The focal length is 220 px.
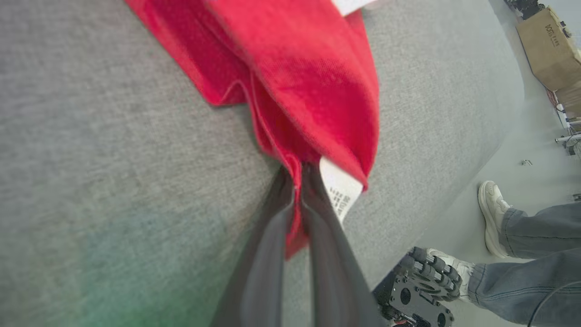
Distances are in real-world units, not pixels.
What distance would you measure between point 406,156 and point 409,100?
4.2 centimetres

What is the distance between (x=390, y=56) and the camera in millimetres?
153

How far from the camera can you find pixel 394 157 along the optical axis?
14.0 cm

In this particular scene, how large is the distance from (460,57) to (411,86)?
0.346 ft

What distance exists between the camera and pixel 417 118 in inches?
6.25

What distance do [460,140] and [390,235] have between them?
121 mm

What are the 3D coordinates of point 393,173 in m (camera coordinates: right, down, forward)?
(0.064, 0.011, 0.138)

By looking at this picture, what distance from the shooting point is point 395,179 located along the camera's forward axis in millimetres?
138

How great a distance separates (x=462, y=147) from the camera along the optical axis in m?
0.19

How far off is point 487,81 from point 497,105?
31 millimetres

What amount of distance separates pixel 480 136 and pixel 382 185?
15.7 centimetres

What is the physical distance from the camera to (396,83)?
0.15 m

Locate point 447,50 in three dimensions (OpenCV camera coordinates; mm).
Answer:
(144, -98, 199)

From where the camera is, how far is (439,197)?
6.34 inches

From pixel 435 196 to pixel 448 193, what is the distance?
0.82 inches

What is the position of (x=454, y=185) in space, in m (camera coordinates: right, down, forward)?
(0.131, 0.024, 0.175)

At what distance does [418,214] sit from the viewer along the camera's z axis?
146 millimetres

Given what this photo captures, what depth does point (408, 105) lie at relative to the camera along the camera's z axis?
155 millimetres
